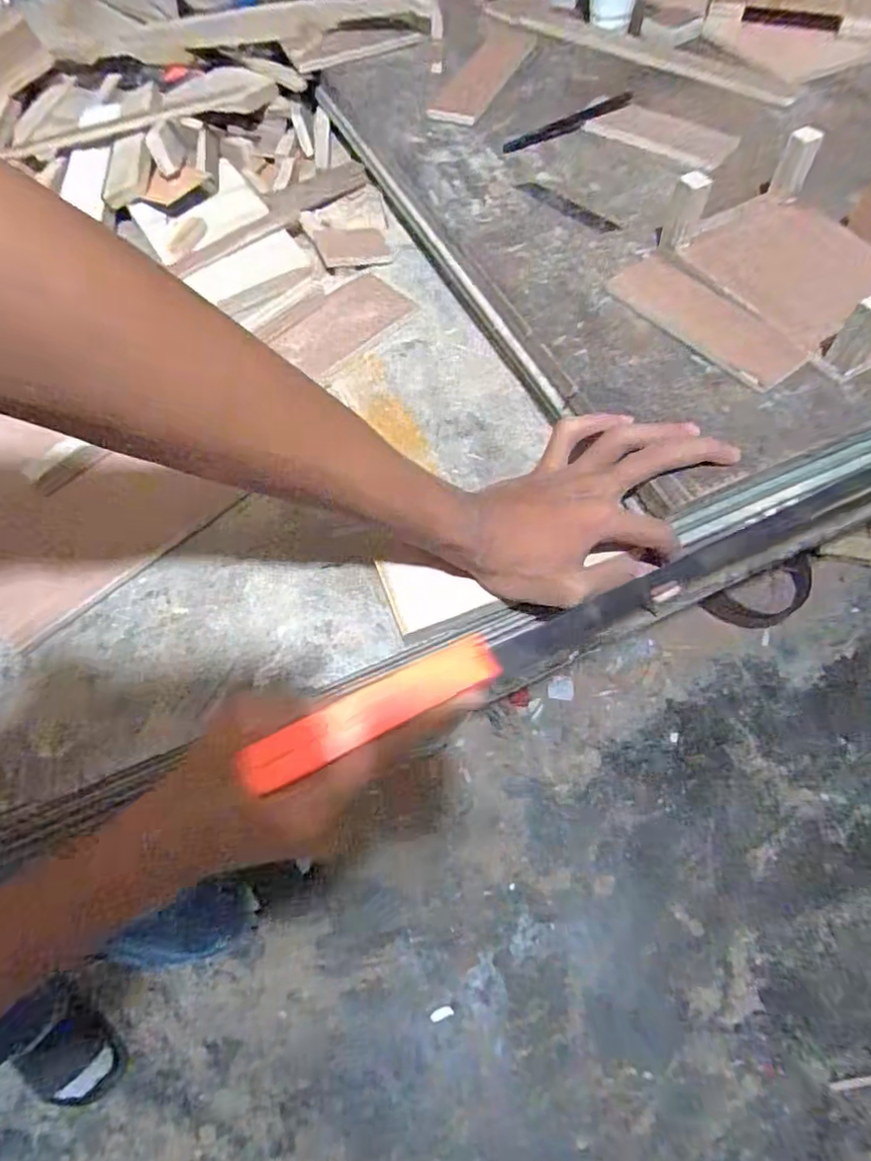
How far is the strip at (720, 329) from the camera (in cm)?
43.8
